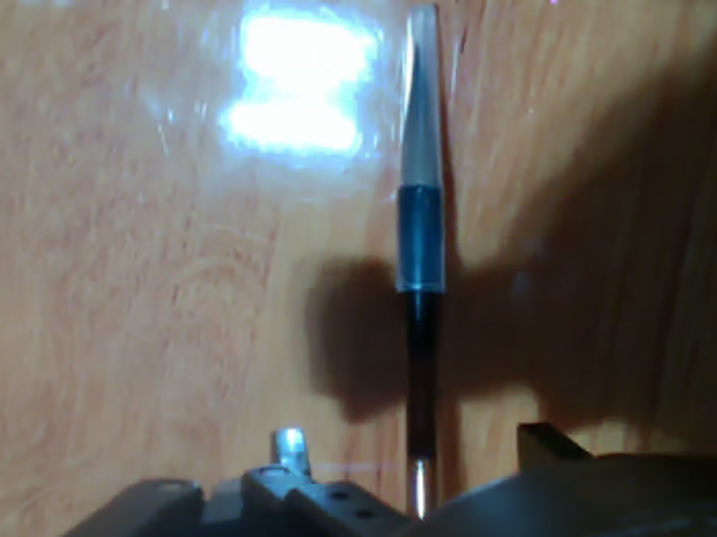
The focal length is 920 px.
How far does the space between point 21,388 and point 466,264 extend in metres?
0.135

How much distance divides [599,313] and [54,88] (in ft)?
0.511

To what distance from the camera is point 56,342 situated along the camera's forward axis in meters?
0.263

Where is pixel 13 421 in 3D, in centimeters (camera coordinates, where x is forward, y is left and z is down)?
(27.1, 10.4, 4.6)

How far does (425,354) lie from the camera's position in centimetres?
22.7

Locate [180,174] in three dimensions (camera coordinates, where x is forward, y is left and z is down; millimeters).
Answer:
(246, 48, -25)

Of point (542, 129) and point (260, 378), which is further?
point (260, 378)

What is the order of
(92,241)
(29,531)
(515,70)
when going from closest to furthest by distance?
1. (515,70)
2. (92,241)
3. (29,531)

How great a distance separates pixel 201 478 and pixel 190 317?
0.050m

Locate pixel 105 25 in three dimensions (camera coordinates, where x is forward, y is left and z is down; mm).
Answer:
(238, 67, -64)

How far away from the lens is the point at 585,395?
0.824 feet

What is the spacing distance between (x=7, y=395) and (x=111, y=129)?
8.8 cm

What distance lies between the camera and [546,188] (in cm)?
23.8

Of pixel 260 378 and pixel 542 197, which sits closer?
pixel 542 197

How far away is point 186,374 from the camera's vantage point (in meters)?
0.261

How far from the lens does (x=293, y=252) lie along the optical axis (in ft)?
0.815

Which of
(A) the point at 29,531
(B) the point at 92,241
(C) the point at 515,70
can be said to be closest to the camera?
(C) the point at 515,70

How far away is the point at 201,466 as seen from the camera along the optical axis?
269 millimetres

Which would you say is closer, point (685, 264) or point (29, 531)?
point (685, 264)

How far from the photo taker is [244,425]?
0.264m

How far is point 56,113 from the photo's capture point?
0.803ft

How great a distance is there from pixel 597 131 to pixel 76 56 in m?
0.136
